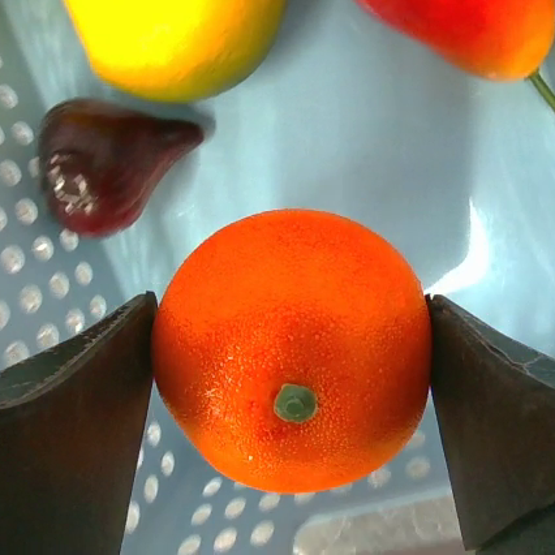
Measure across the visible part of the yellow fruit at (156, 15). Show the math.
Physical span ≈ 6.4 cm
Edges: (71, 15), (282, 15)
Span in the image = 282 - 71 = 211 px
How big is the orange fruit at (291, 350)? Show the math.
Physical span ≈ 6.8 cm
Edges: (291, 209), (291, 493)
Span in the image = 493 - 209 = 284 px
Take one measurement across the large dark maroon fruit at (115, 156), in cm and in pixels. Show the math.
Physical span ≈ 4.6 cm
Edges: (97, 235), (127, 110)
Span in the image = sqrt((127 - 97)^2 + (235 - 110)^2) = 129 px
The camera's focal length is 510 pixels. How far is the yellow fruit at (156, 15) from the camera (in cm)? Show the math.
Depth = focal length * physical span / span in the image = 510 * 6.4 / 211 = 15.5 cm
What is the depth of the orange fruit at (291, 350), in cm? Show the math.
Depth = focal length * physical span / span in the image = 510 * 6.8 / 284 = 12.2 cm
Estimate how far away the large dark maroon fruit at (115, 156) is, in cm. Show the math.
Depth = focal length * physical span / span in the image = 510 * 4.6 / 129 = 18.2 cm
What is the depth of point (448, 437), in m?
0.12
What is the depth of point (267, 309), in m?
0.11
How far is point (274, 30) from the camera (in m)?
0.16
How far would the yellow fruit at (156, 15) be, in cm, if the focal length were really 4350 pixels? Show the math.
Depth = focal length * physical span / span in the image = 4350 * 6.4 / 211 = 131.9 cm
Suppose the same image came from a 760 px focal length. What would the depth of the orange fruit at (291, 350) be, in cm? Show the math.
Depth = focal length * physical span / span in the image = 760 * 6.8 / 284 = 18.2 cm
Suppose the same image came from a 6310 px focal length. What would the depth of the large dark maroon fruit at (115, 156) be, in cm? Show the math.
Depth = focal length * physical span / span in the image = 6310 * 4.6 / 129 = 225.0 cm
